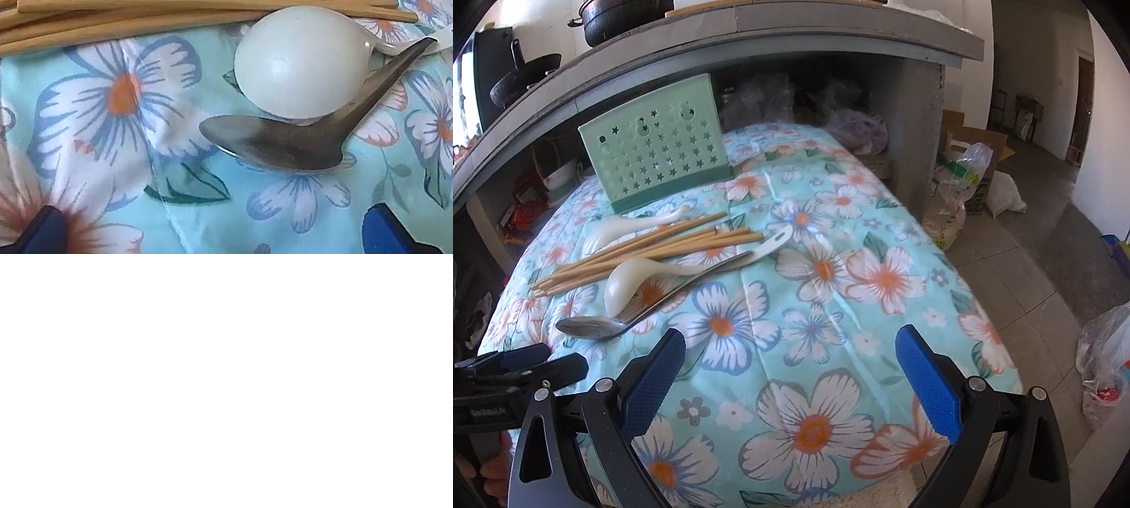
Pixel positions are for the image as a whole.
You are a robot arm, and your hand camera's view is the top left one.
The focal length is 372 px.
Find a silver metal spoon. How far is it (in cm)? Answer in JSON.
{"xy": [274, 138], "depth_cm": 13.6}
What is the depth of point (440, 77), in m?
0.196
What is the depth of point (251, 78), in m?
0.150
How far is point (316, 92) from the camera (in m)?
0.143
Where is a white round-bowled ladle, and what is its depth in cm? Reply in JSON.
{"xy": [298, 68], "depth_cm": 14.2}
